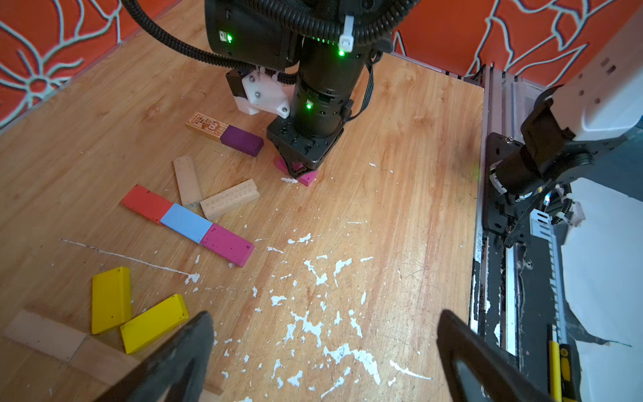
Query: What depth does the camera see the spot at column 346, row 47 at? Tell me briefly.
Result: Close to 6.6 in.
Query: Range to the spot at column 142, row 292? Answer in a sentence.
Result: Its depth is about 10.5 in.
Query: How much distance separates the camera from the spot at column 236, row 23? Tell me briefly.
Result: Around 6.5 in.
Query: Calculate the distance from the spot at column 264, row 188 to the spot at column 312, row 277. Tell me briefly.
Result: Looks like 5.6 in.
